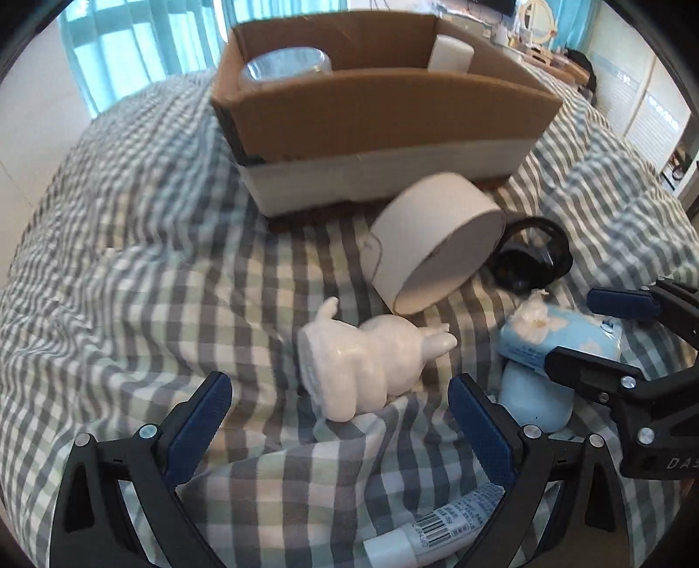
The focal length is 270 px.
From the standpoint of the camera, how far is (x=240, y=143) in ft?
0.324

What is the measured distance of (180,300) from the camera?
4.83 inches

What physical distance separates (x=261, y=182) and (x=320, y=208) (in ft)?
0.145

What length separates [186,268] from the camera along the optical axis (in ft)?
0.435

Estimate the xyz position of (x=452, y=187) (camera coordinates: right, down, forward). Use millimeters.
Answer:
(51, -50, 106)

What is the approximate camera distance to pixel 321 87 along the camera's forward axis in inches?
3.23

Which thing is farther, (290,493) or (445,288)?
(445,288)

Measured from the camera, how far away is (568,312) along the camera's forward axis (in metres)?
0.113

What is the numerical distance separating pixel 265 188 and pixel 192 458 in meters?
0.129

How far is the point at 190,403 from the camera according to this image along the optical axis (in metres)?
0.080

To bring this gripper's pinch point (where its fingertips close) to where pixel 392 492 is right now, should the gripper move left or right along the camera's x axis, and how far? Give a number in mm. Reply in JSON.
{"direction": "right", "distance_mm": 21}

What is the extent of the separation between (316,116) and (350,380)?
111 millimetres

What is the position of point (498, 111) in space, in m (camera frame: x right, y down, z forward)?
(0.092, -0.109, 0.106)

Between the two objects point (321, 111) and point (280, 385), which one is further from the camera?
point (280, 385)

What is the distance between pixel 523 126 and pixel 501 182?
0.074m

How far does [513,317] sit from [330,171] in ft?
0.435

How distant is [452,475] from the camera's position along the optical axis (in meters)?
0.100

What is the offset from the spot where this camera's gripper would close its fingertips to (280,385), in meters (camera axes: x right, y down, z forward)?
(-0.028, 0.007, -0.006)

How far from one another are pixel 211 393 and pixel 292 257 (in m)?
0.100

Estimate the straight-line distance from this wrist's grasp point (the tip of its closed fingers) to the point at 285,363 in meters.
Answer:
0.027

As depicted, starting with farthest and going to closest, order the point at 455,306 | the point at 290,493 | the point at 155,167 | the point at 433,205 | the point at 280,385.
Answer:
the point at 155,167 → the point at 455,306 → the point at 280,385 → the point at 433,205 → the point at 290,493

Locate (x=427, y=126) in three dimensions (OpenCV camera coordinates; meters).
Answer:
(0.046, -0.090, 0.113)

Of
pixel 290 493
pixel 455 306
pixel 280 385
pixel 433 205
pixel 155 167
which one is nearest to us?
pixel 290 493

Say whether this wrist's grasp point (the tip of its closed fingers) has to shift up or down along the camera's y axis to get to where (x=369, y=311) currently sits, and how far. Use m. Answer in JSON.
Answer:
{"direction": "up", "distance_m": 0.028}

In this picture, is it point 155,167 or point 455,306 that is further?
point 155,167

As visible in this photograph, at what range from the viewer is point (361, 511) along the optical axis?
7.7 cm

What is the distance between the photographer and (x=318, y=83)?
0.263 ft
